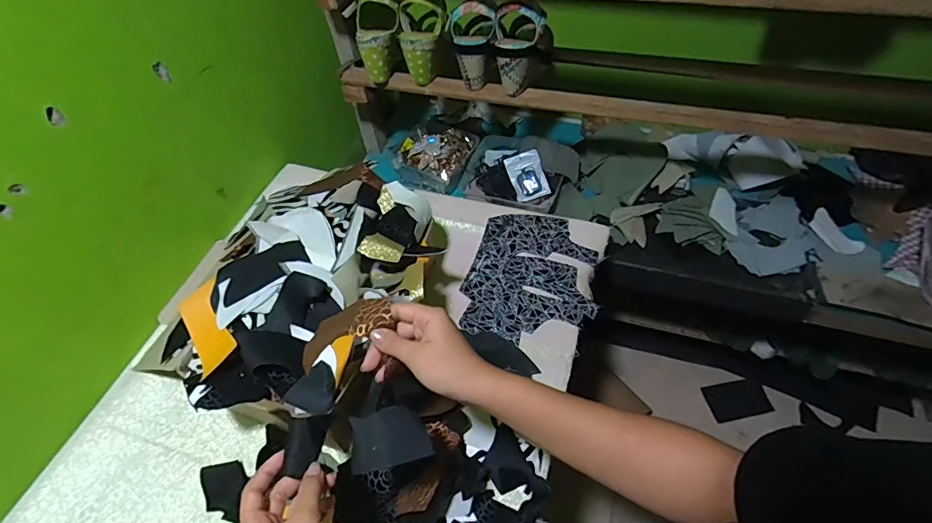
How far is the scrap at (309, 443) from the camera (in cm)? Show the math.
Edges: (314, 415), (293, 478)
Actual span ≈ 5.9 cm
Span in pixels = sqrt((314 - 293)^2 + (478 - 415)^2) = 66 px
Focal length ≈ 460 px
Depth = focal length * actual span / span in pixels = 460 * 5.9 / 66 = 41.1 cm
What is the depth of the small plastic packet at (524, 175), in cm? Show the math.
Edges: (519, 153), (535, 199)
Actual span ≈ 10.1 cm
Span in pixels = sqrt((535 - 519)^2 + (199 - 153)^2) = 49 px
Depth = focal length * actual span / span in pixels = 460 * 10.1 / 49 = 94.8 cm
